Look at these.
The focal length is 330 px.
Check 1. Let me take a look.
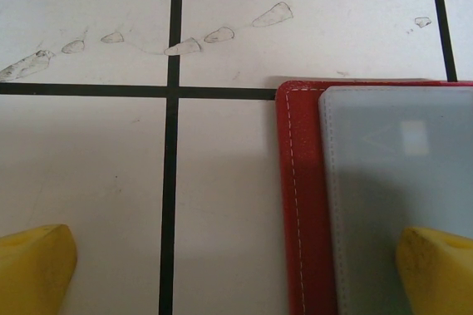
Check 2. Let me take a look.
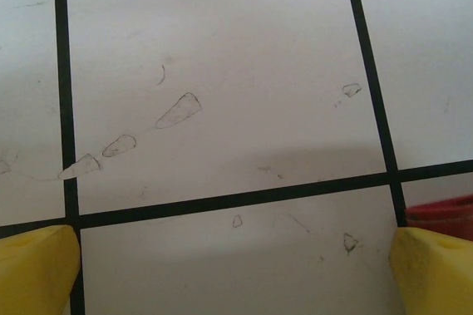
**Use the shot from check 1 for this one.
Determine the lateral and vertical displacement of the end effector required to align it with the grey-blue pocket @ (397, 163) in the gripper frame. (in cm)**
5.0 centimetres right, then 1.7 centimetres up.

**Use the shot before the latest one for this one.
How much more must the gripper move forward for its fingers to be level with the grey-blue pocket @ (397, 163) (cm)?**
About 1.6 centimetres.

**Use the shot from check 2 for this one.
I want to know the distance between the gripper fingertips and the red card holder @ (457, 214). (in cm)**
About 6.2 centimetres.

